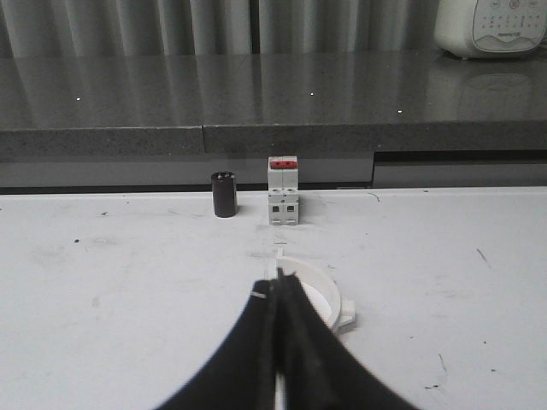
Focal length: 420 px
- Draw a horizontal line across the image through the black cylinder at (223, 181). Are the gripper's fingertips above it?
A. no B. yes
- A
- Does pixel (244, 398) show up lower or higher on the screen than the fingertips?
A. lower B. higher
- A
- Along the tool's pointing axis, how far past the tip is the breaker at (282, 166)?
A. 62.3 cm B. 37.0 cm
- B
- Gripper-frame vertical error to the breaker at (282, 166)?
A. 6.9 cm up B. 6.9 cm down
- B
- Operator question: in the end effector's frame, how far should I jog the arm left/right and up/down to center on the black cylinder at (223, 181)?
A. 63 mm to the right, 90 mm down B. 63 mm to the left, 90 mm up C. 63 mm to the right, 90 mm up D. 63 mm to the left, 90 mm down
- D
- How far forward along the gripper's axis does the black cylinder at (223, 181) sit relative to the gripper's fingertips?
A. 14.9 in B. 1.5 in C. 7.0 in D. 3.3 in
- A
